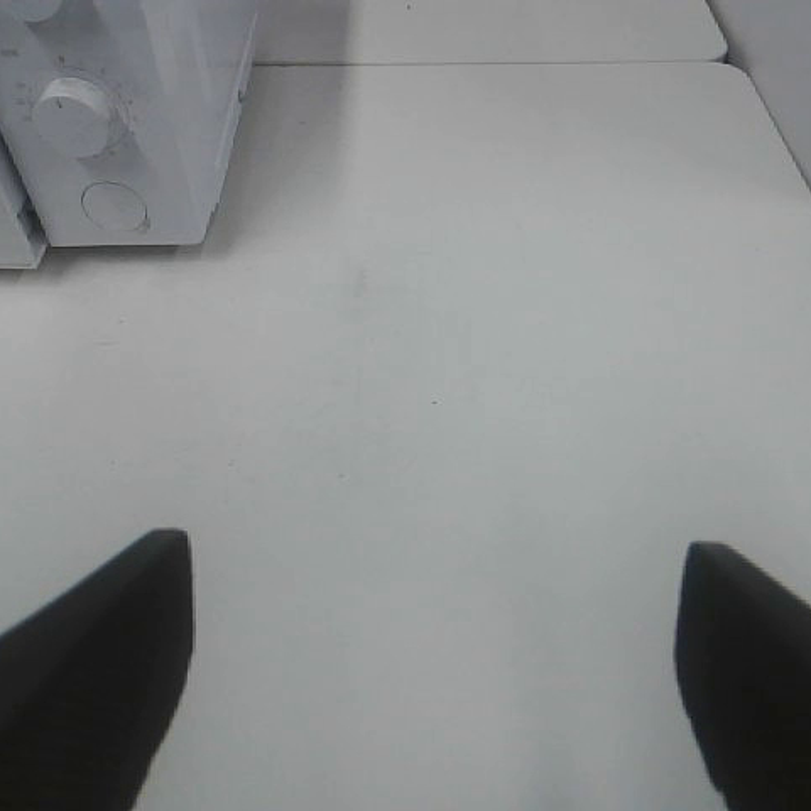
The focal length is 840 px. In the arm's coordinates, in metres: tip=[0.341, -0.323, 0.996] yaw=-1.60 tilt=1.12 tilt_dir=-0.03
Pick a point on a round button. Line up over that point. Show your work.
Round button: pixel (75, 114)
Where the gripper would land: below the image
Offset right in the image ≈ -0.176 m
Offset up in the image ≈ 0.324 m
Image right, in the arm's axes = (cos(yaw), sin(yaw)) = (cos(-1.60), sin(-1.60)) = (-0.029, -1.000)
Image up, in the arm's axes = (-sin(yaw), cos(yaw)) = (1.000, -0.029)
Move = offset right × image right + offset up × image up = -0.176 × (-0.029, -1.000) + 0.324 × (1.000, -0.029) = (0.329, 0.167) m
Target = tip + move = (0.341, -0.323) + (0.329, 0.167) = (0.670, -0.156) m
Distance to move = √(0.329² + 0.167²) = 0.369 m
Lined up to begin with (within 0.02 m)? 0.369 ≥ 0.02, so no
